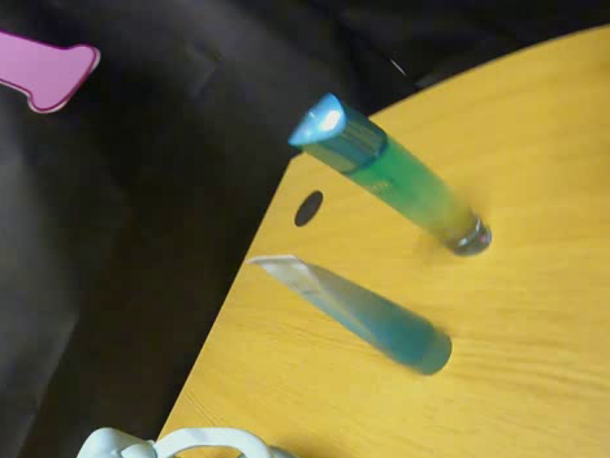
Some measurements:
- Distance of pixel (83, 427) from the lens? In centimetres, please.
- 41.5 cm
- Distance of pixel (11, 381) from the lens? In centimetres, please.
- 38.1 cm
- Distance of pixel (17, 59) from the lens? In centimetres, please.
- 47.2 cm
